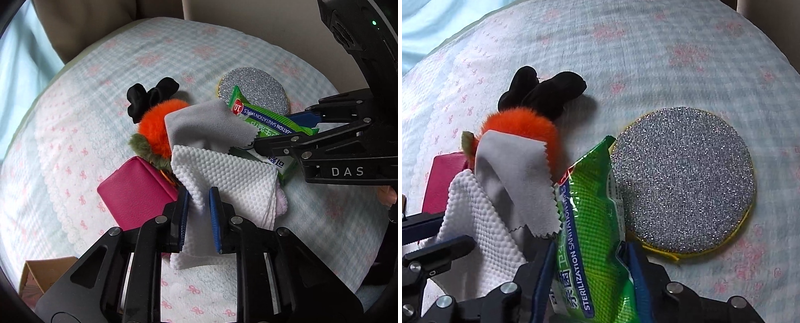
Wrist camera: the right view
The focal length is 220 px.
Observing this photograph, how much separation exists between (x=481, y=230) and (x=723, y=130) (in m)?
0.178

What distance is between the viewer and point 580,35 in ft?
0.871

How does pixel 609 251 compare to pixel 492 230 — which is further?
pixel 492 230

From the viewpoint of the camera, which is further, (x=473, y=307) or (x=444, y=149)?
(x=444, y=149)

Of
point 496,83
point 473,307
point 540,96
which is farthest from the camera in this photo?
point 496,83

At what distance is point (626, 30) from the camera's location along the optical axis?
0.810ft

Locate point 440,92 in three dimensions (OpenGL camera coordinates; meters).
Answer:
(-0.300, 0.145, -0.327)

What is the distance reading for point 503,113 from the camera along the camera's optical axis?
15.7cm

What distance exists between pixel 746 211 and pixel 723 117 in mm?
81

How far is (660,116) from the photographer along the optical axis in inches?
6.24

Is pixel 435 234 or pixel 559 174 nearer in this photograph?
pixel 435 234

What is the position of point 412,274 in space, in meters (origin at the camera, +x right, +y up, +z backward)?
(-0.104, -0.058, -0.076)

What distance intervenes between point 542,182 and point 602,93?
0.392ft

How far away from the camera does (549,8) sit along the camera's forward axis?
1.143 ft

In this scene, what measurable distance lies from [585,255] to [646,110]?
13.2 cm

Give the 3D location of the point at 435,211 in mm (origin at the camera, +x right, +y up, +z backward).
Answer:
(-145, -39, -151)

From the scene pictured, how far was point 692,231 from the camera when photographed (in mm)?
119

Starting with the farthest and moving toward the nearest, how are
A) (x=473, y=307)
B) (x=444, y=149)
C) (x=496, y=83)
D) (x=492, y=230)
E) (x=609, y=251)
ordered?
1. (x=496, y=83)
2. (x=444, y=149)
3. (x=492, y=230)
4. (x=609, y=251)
5. (x=473, y=307)

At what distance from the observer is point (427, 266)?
3.49 inches

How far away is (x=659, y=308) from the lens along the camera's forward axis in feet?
0.206

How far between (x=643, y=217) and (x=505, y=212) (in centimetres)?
9.0

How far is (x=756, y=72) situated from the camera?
173 mm

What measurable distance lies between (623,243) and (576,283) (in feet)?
0.103
